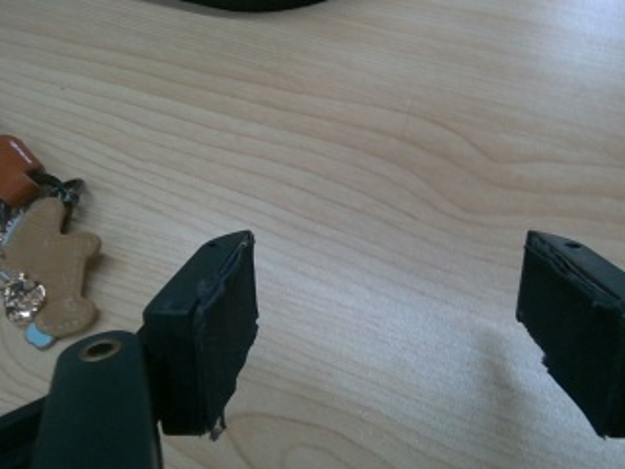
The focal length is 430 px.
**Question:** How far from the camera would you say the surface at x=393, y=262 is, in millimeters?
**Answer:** 142 millimeters

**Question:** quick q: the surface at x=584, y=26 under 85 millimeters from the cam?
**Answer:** no

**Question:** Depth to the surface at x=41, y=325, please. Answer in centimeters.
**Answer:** 15.5 centimeters

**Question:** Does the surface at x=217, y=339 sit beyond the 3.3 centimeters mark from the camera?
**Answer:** yes

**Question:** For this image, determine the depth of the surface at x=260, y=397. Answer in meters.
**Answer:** 0.129 meters

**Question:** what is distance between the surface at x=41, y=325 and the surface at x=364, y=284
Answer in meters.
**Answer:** 0.112 meters

